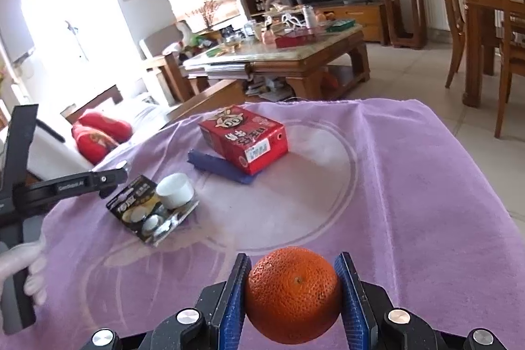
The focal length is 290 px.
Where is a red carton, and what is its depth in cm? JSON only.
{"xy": [246, 138], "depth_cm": 25.6}
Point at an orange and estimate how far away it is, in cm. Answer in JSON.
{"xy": [293, 289], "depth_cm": 9.7}
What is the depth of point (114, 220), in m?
0.276
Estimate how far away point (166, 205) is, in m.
0.259
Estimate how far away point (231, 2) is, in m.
3.462
